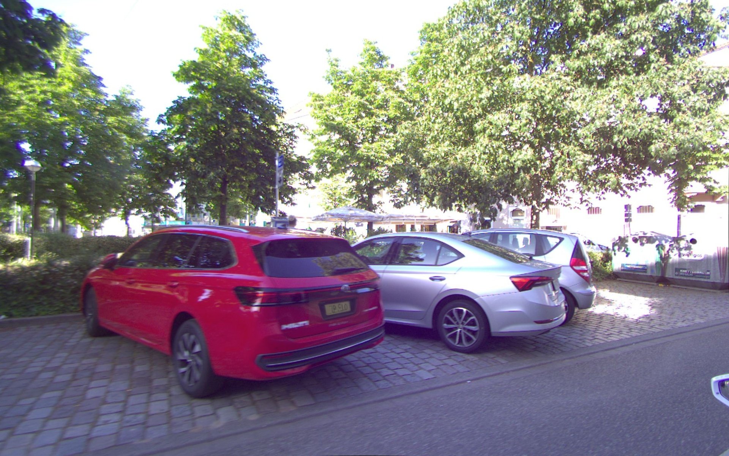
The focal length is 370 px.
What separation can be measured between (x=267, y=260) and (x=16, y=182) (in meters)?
23.7

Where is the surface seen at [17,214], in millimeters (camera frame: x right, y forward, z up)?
(-55651, 59435, 2474)

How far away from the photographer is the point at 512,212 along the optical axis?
33870 mm

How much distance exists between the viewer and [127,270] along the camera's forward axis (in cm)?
418

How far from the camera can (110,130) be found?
75.9ft

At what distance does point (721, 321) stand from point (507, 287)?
519 centimetres

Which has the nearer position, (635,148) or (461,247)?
(461,247)

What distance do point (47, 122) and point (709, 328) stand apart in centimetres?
2749

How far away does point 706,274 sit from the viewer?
10627 millimetres

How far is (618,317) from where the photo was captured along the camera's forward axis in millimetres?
6718

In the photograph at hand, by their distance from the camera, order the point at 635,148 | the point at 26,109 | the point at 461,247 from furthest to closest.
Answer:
1. the point at 26,109
2. the point at 635,148
3. the point at 461,247

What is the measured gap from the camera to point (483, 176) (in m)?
10.5

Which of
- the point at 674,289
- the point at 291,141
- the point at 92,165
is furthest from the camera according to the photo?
the point at 92,165

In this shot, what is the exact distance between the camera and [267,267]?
3039mm

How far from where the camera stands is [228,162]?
12.9 meters

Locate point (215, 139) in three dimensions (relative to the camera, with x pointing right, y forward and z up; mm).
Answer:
(-4757, 11703, 2753)

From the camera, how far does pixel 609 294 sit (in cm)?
889

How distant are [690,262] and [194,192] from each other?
15305 millimetres

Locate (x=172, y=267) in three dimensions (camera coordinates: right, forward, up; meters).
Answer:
(-1.90, 3.64, -0.34)

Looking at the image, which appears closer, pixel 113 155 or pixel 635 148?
pixel 635 148

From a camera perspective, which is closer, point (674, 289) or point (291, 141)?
point (674, 289)

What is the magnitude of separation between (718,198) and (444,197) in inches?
1108

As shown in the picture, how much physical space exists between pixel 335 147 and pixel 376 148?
4.40 m
